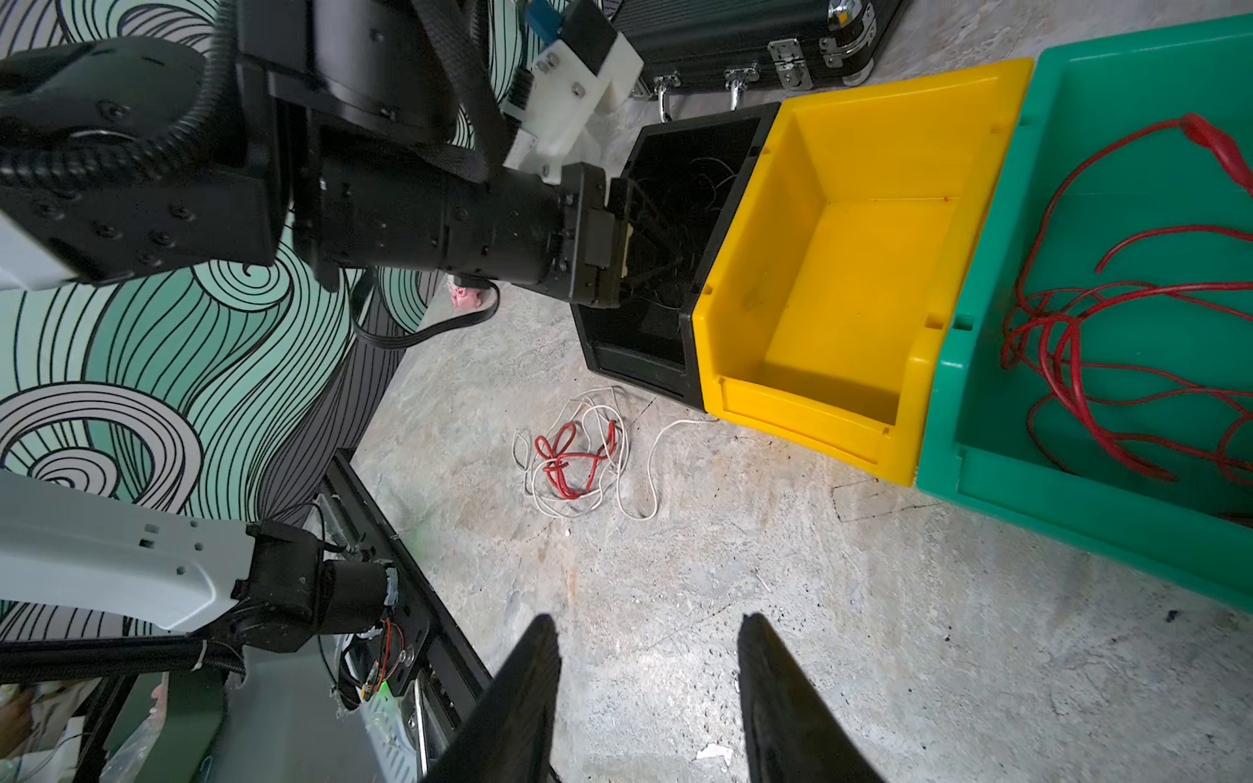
<question>The yellow bin at (833, 286) and the black plastic bin at (694, 158): distance? Tell me briefly.</question>
<answer>approx 5.6 in</answer>
<question>What's the grasp width for the yellow bin at (833, 286)? Answer in a sentence.</question>
<answer>I'd put it at 4.7 in.</answer>
<question>Work out how far the black plastic bin at (694, 158) is from the camera's viewpoint. Tell me briefly.</question>
<answer>Somewhere near 13.4 in.</answer>
